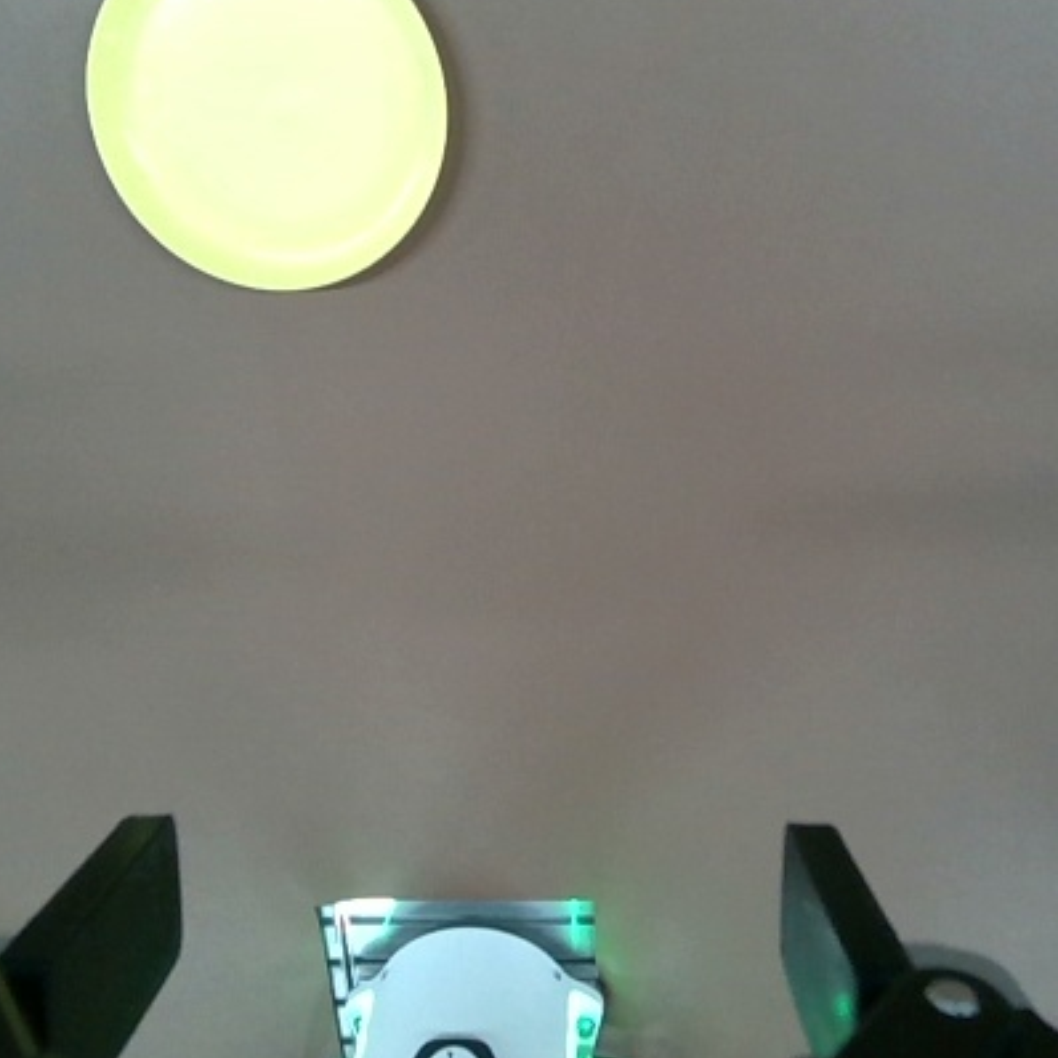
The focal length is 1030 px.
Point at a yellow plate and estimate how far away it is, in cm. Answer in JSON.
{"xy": [267, 86], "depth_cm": 53.6}
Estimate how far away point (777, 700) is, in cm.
66.1
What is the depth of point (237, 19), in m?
0.52
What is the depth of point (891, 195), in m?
0.55
